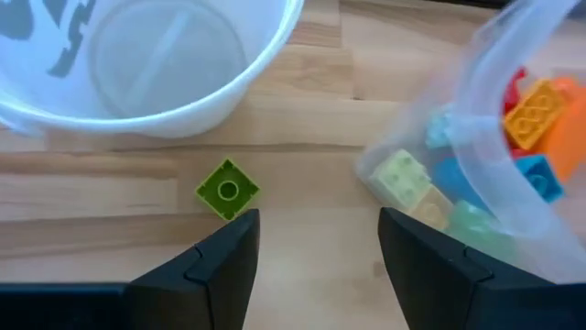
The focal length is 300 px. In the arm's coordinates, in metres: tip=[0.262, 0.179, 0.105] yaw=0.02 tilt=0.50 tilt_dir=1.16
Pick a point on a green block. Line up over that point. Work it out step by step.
Green block: at (226, 192)
Going straight down, the gripper lands at: (275, 209)
Offset right in the picture ≈ -0.036 m
Offset up in the picture ≈ 0.012 m
Picture right, in the arm's axes = (cos(yaw), sin(yaw)) = (cos(0.02), sin(0.02)) = (1.000, 0.020)
Picture up, in the arm's axes = (-sin(yaw), cos(yaw)) = (-0.020, 1.000)
Move = offset right * picture right + offset up * picture up = -0.036 * (1.000, 0.020) + 0.012 * (-0.020, 1.000) = (-0.036, 0.011) m
Target = tip + move = (0.262, 0.179) + (-0.036, 0.011) = (0.226, 0.190) m
Distance to move = sqrt((-0.036)^2 + 0.011^2) = 0.038 m
Lined up before the move (within 0.02 m)? 0.038 >= 0.02, so no
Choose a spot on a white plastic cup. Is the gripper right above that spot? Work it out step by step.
White plastic cup: at (143, 67)
Going straight down, the gripper lands at: (275, 209)
Offset right in the picture ≈ -0.097 m
Offset up in the picture ≈ 0.102 m
Picture right, in the arm's axes = (cos(yaw), sin(yaw)) = (cos(0.02), sin(0.02)) = (1.000, 0.020)
Picture up, in the arm's axes = (-sin(yaw), cos(yaw)) = (-0.020, 1.000)
Move = offset right * picture right + offset up * picture up = -0.097 * (1.000, 0.020) + 0.102 * (-0.020, 1.000) = (-0.099, 0.100) m
Target = tip + move = (0.262, 0.179) + (-0.099, 0.100) = (0.163, 0.279) m
Distance to move = sqrt((-0.099)^2 + 0.100^2) = 0.141 m
Lined up (within 0.02 m)? 0.141 >= 0.02, so no
